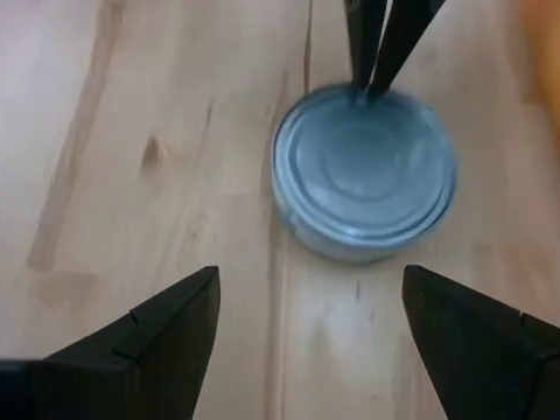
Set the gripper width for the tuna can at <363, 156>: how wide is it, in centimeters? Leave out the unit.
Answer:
8.3
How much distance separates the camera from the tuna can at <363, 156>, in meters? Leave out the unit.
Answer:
0.173
